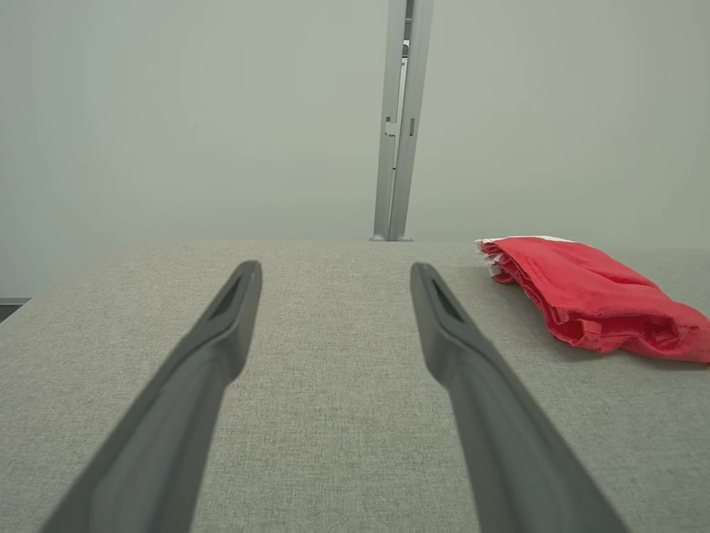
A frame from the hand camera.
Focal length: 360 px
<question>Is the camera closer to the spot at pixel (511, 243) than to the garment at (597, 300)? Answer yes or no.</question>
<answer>No</answer>
